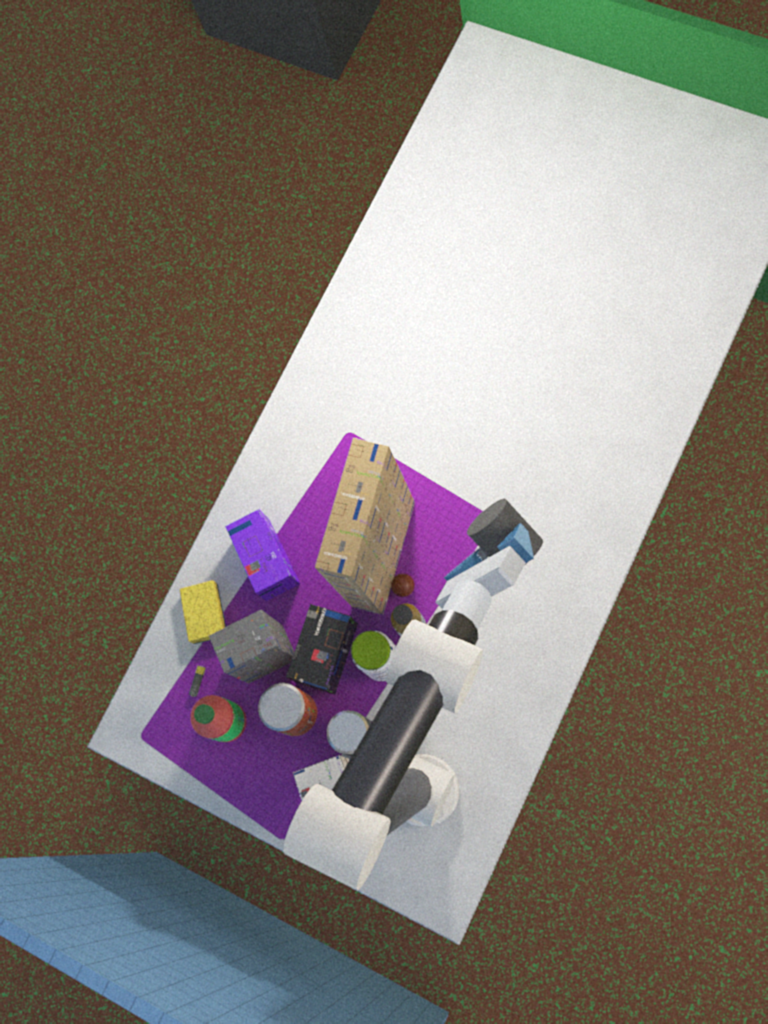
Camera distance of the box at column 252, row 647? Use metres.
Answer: 1.87m
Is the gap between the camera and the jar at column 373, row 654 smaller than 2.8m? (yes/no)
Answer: yes
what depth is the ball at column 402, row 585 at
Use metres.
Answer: 1.98m
